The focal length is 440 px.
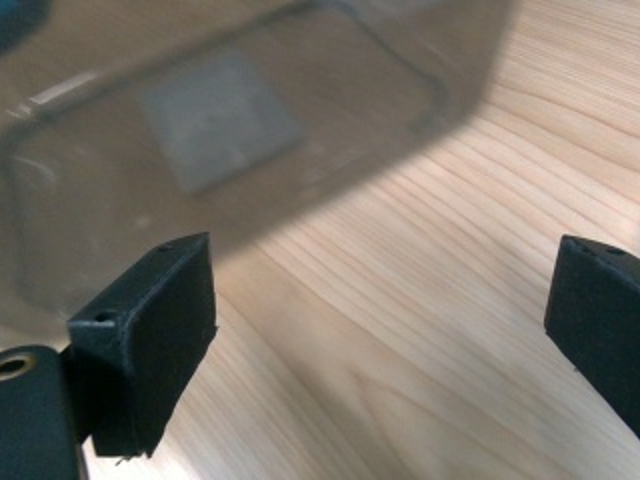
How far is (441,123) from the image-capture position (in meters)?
0.16

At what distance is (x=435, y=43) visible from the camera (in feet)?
0.62

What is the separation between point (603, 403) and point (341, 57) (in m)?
0.16

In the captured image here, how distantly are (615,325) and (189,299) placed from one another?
2.92 inches

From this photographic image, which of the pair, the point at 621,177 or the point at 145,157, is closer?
the point at 621,177

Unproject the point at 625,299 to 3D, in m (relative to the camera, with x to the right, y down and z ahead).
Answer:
(0.047, 0.009, 0.065)

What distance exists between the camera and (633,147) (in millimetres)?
145

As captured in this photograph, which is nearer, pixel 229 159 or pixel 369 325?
pixel 369 325

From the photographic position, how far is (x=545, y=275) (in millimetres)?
126

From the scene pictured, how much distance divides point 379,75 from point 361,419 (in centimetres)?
13.8

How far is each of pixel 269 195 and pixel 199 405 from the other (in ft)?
0.24

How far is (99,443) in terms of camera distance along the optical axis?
6.7 cm

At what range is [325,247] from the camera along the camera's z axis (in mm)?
143

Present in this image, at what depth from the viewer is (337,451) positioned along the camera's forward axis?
11.0 cm

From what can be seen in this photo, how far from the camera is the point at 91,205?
180mm

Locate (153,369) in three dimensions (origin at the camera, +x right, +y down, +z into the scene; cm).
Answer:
(-2.7, 2.1, 7.1)

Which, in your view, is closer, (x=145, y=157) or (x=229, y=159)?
(x=229, y=159)
